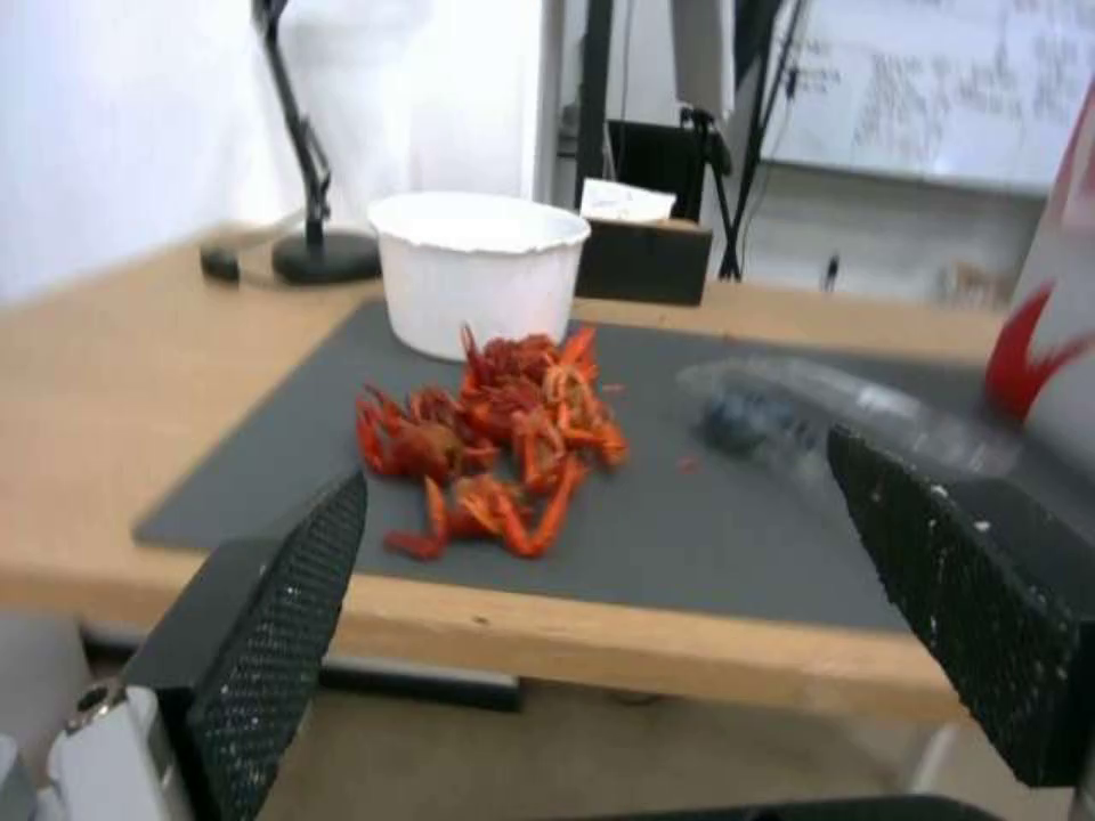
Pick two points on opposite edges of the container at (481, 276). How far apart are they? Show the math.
True size ≈ 18.4 cm
Opposite edges: (383, 273), (574, 280)
Size in pixels = √((574 − 383)² + (280 − 273)²) = 191 px
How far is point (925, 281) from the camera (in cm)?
283.0
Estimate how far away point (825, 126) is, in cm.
234.8
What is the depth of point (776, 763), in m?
1.156
